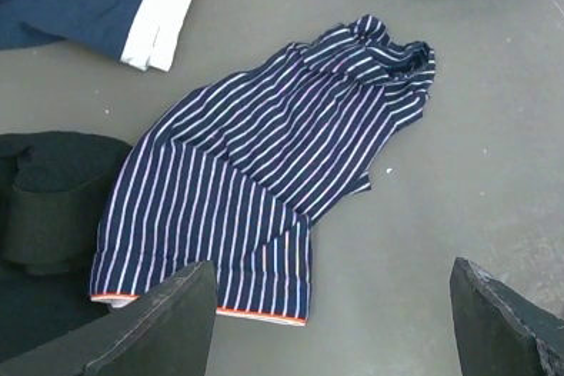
As seen in the photo, from the black cloth at [7, 235] the gripper is off to the right.
Horizontally, the navy-and-white striped garment at [229, 182] falls on this side of the gripper in the photo: left
